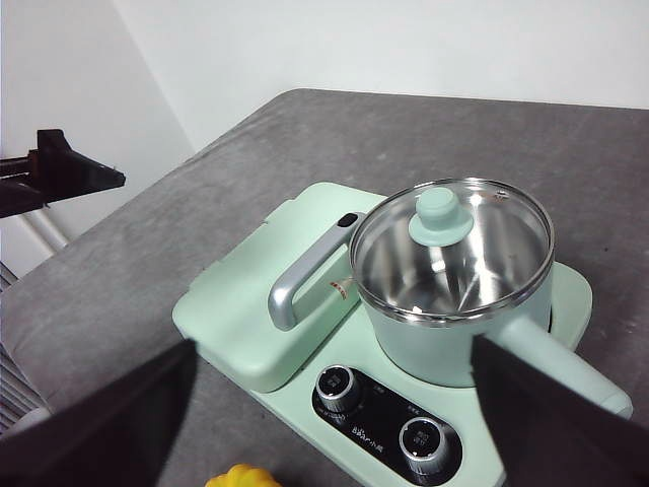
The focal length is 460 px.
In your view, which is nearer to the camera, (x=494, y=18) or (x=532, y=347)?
(x=532, y=347)

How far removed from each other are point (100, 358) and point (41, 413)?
0.286ft

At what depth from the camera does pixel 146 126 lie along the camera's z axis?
151.5 centimetres

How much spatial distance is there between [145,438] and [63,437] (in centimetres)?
2.2

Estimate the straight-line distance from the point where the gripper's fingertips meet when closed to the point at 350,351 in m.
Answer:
0.307

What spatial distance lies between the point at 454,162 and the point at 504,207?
0.324 m

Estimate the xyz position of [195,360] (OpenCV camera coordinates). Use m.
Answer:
(-0.038, 0.033, 0.128)

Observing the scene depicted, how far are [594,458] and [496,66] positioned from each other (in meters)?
0.785

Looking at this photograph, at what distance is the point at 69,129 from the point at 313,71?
2.663 ft

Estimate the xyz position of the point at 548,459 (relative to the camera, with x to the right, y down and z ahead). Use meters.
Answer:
(0.040, 0.040, 0.085)

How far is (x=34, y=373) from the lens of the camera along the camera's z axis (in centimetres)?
60.7

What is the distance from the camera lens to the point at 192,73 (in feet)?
4.467

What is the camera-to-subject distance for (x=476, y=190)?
0.389 metres

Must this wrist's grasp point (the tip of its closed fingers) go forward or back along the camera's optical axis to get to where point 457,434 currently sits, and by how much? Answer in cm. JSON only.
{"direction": "forward", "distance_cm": 21.2}

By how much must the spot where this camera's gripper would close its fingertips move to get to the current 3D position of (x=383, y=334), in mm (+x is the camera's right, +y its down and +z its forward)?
(41, 45, 248)

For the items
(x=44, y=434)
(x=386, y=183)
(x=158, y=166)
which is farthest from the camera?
(x=158, y=166)

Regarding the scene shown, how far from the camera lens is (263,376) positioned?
39.9 centimetres

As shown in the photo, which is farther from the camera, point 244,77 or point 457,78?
point 244,77

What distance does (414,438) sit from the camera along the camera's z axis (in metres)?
0.325

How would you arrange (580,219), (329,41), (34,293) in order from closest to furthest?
(580,219)
(34,293)
(329,41)

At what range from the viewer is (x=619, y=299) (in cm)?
43.9

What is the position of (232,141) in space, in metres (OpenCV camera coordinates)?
(-0.213, -0.214, 0.975)

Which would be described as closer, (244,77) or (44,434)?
(44,434)

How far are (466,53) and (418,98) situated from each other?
12.6 centimetres

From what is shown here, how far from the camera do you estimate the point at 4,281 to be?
53.51 inches

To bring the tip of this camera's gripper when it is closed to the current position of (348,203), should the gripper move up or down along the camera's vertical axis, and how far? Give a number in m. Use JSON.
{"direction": "up", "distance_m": 0.075}

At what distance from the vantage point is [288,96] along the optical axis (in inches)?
42.30
